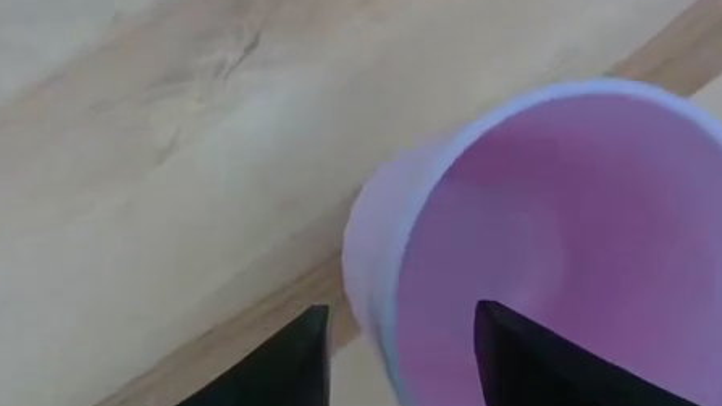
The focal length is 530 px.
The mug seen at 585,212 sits 2.9 inches from the gripper's fingertips.
